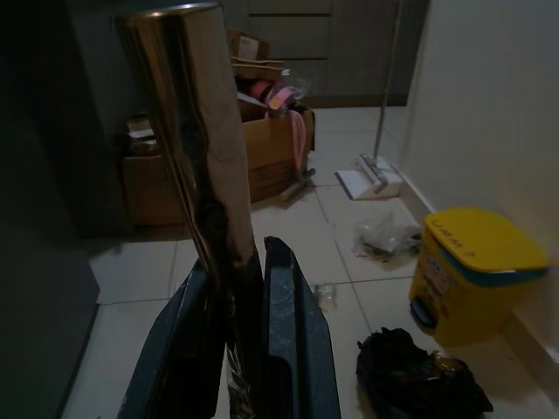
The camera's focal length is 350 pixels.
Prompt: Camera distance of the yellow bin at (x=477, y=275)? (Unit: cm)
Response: Approximately 72.9 centimetres.

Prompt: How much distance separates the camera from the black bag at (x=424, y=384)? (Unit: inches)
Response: 29.1 inches or so.

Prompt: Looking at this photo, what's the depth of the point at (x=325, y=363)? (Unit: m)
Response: 0.064 metres or so.

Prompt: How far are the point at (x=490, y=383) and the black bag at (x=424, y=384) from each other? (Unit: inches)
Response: 7.6 inches or so.

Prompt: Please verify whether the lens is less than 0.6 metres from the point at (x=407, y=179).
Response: no

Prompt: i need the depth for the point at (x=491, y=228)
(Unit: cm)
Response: Roughly 82.8 centimetres from the viewpoint.

